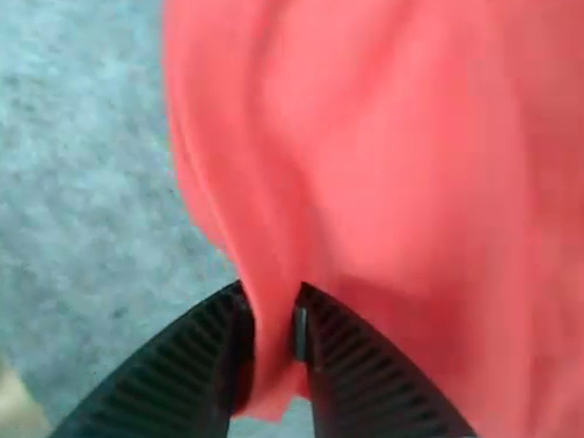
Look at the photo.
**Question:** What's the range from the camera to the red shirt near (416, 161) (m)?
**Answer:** 0.118 m

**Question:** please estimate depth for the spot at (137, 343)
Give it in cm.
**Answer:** 14.3 cm

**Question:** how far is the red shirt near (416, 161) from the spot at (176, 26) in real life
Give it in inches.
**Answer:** 2.3 in

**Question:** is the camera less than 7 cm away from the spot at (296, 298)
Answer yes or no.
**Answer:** No

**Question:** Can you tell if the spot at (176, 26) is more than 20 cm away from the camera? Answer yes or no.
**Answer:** No

